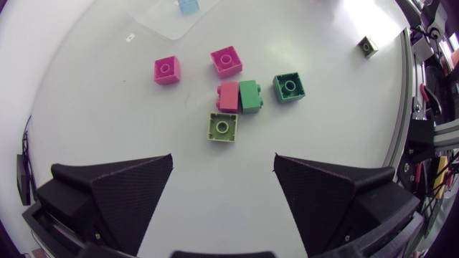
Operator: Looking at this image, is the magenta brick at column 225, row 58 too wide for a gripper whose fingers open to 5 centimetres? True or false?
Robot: False.
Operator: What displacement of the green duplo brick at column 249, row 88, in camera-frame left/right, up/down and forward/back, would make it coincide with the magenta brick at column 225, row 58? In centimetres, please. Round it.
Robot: 3 centimetres to the left, 4 centimetres up, 2 centimetres forward.
